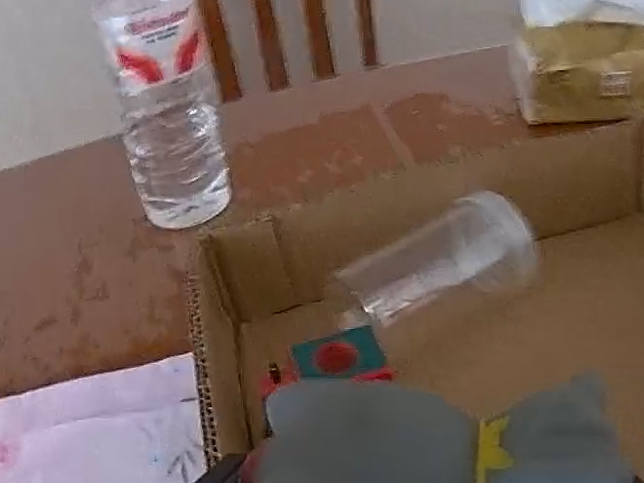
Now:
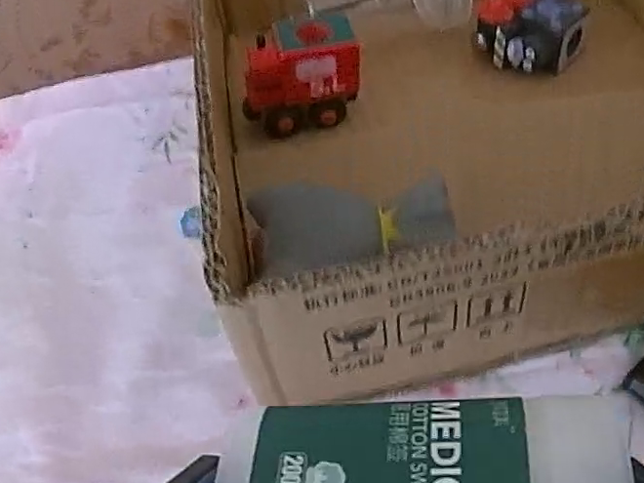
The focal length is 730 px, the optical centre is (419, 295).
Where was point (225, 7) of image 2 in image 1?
[232, 295]
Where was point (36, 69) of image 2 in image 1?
[32, 357]
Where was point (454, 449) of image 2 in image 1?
out of view
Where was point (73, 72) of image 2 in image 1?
[72, 364]
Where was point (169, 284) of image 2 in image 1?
out of view
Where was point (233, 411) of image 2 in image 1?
out of view
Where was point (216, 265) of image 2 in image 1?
out of view
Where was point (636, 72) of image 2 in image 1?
out of view
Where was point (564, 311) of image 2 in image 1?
out of view
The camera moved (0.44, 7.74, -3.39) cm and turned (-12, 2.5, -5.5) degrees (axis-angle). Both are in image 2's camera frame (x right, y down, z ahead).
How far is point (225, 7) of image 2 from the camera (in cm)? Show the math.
Same point in image 1: (232, 295)
Lens distortion: too large to triangulate
Depth ~ 37.2 cm
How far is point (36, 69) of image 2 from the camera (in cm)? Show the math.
Same point in image 1: (32, 357)
Lens distortion: too large to triangulate
Depth ~ 39.9 cm
